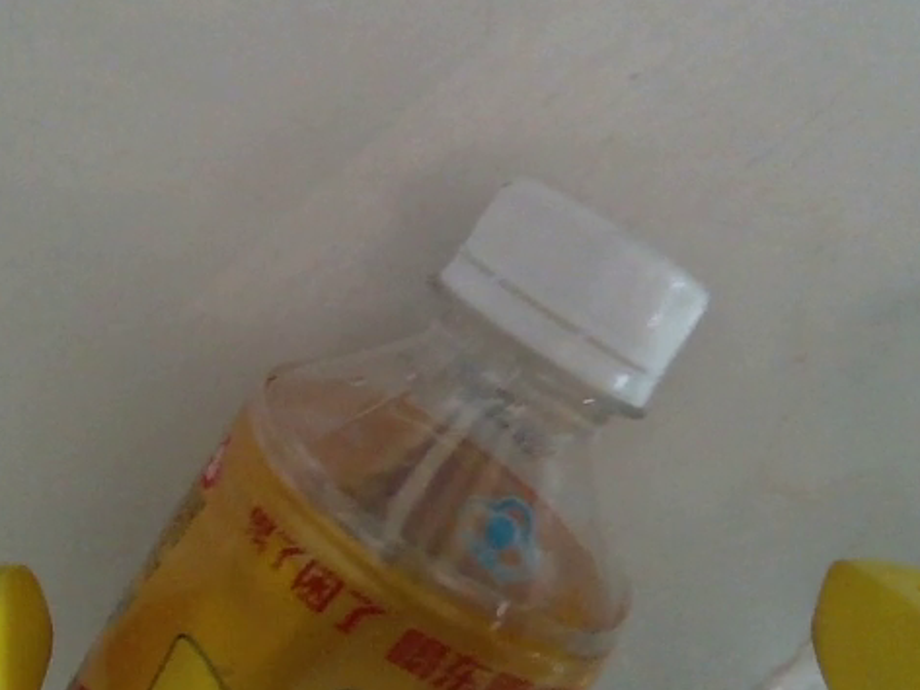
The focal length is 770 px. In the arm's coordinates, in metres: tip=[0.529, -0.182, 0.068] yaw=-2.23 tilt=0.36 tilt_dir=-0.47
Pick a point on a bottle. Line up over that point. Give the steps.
Bottle: pixel (379, 601)
Where the gripper would land: (429, 603)
Error right in the picture ≈ -0.005 m
Error up in the picture ≈ 0.006 m
Picture right, in the arm's axes = (cos(yaw), sin(yaw)) = (cos(-2.23), sin(-2.23)) = (-0.612, -0.790)
Picture up, in the arm's axes = (-sin(yaw), cos(yaw)) = (0.790, -0.612)
Move = error right × picture right + error up × picture up = -0.005 × (-0.612, -0.790) + 0.006 × (0.790, -0.612) = (0.008, 0.000) m
New position = tip + move = (0.529, -0.182) + (0.008, 0.000) = (0.537, -0.182) m
Length of the move = √(0.008² + 0.000²) = 0.008 m
Lined up before moving (within 0.02 m)? 0.008 < 0.02, so yes
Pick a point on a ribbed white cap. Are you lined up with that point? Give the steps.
Ribbed white cap: pixel (595, 301)
Where the gripper would land: (429, 603)
Error right in the picture ≈ 0.020 m
Error up in the picture ≈ 0.037 m
Picture right, in the arm's axes = (cos(yaw), sin(yaw)) = (cos(-2.23), sin(-2.23)) = (-0.612, -0.790)
Picture up, in the arm's axes = (-sin(yaw), cos(yaw)) = (0.790, -0.612)
Move = error right × picture right + error up × picture up = 0.020 × (-0.612, -0.790) + 0.037 × (0.790, -0.612) = (0.017, -0.038) m
New position = tip + move = (0.529, -0.182) + (0.017, -0.038) = (0.546, -0.220) m
Length of the move = √(0.017² + (-0.038)²) = 0.042 m
Lined up (within 0.02 m)? 0.042 ≥ 0.02, so no
